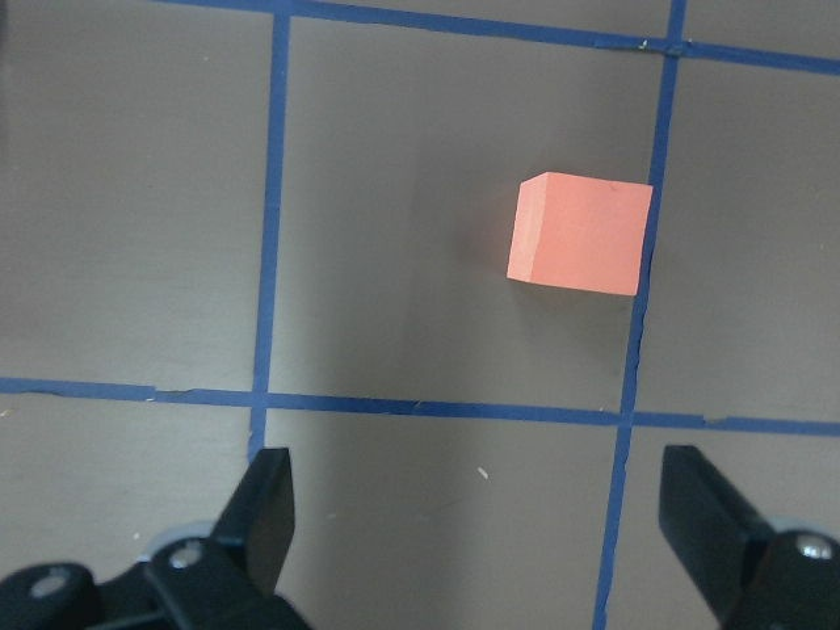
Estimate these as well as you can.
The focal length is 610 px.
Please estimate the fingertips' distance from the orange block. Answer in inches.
about 8 inches
